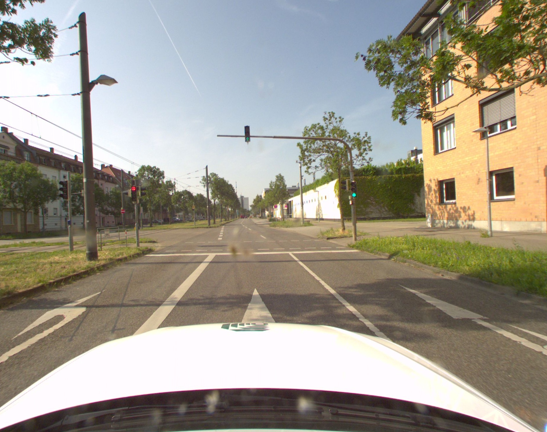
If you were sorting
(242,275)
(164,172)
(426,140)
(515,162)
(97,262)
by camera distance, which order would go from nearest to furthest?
1. (242,275)
2. (97,262)
3. (515,162)
4. (426,140)
5. (164,172)

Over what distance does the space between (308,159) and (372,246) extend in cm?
964

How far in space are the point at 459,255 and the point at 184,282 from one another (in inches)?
281

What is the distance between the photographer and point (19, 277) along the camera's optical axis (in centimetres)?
628

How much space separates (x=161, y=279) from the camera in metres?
6.78

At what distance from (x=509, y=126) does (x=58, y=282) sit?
19.5 meters

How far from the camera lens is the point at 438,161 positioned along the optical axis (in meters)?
20.0

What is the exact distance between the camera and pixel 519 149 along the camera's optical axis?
1453 centimetres

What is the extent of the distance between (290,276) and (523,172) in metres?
13.4

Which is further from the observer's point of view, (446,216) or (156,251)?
(446,216)

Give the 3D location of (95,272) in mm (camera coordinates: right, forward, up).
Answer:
(-5048, 7570, -1579)

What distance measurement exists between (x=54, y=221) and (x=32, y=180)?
23640 mm

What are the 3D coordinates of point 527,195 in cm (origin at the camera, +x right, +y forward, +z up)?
(1121, 1424, 91)

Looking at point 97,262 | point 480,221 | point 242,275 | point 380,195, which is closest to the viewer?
point 242,275

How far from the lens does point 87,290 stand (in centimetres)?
573

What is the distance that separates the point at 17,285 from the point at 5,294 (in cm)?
27

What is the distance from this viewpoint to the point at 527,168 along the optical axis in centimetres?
1422

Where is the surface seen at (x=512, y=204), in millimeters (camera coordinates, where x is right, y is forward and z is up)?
(11163, 15004, 562)

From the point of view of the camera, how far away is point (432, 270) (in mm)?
7678

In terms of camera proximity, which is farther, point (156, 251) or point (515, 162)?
point (515, 162)

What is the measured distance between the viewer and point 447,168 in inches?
756

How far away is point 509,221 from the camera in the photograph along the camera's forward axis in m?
15.3

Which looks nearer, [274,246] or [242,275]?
[242,275]
